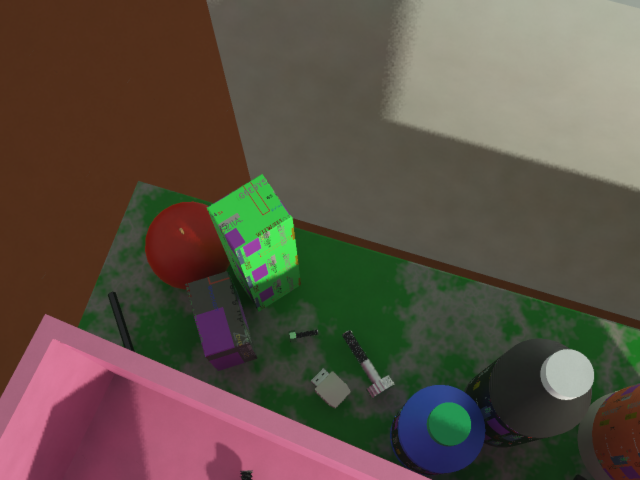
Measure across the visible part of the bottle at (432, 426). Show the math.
Real size ≈ 6.4 cm
Endpoints: (407, 401), (469, 463)
Size in pixels = √((469 - 407)² + (463 - 401)²) = 88 px
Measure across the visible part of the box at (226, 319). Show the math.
Real size ≈ 3.9 cm
Endpoints: (197, 328), (243, 314)
Size in pixels = √((243 - 197)² + (328 - 314)²) = 48 px
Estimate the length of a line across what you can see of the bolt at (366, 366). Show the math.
Real size ≈ 6.2 cm
Endpoints: (344, 333), (383, 392)
Size in pixels = √((383 - 344)² + (392 - 333)²) = 71 px
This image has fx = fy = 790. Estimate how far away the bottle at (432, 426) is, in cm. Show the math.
Distance from the camera = focal length × real size / size in pixels = 790 × 6.4 / 88 = 57.5 cm
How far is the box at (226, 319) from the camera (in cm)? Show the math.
Distance from the camera = focal length × real size / size in pixels = 790 × 3.9 / 48 = 64.2 cm
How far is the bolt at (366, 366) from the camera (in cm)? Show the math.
Distance from the camera = focal length × real size / size in pixels = 790 × 6.2 / 71 = 69.0 cm
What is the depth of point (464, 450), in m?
0.582
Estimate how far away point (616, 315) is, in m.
1.382
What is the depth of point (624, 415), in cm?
58.3
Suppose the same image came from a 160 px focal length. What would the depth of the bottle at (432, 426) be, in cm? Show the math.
Distance from the camera = focal length × real size / size in pixels = 160 × 6.4 / 88 = 11.6 cm
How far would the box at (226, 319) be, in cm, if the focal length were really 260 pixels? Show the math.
Distance from the camera = focal length × real size / size in pixels = 260 × 3.9 / 48 = 21.1 cm
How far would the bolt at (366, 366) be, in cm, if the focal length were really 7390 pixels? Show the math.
Distance from the camera = focal length × real size / size in pixels = 7390 × 6.2 / 71 = 645.3 cm
